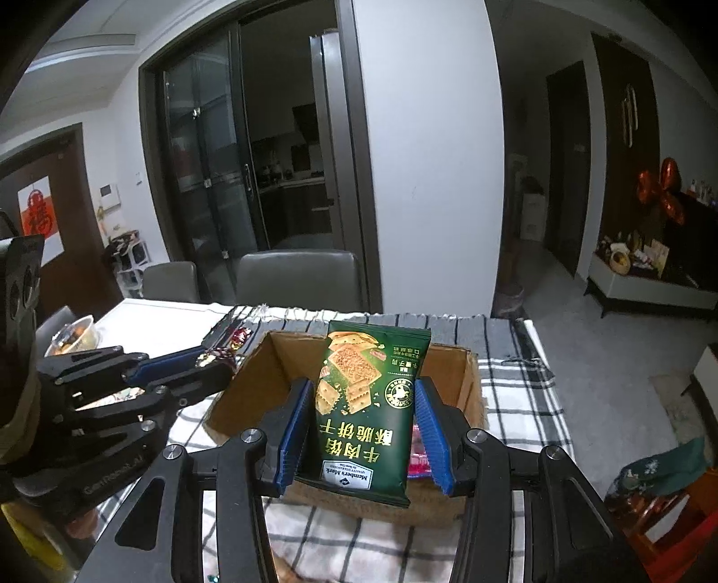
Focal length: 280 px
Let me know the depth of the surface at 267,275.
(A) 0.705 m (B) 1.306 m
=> A
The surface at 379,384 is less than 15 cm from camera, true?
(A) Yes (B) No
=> A
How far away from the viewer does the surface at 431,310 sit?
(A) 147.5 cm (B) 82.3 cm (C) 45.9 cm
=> A
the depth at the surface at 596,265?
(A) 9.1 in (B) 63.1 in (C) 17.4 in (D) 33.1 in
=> B
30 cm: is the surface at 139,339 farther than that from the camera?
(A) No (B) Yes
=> B
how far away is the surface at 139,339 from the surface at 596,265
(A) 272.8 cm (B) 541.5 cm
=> A
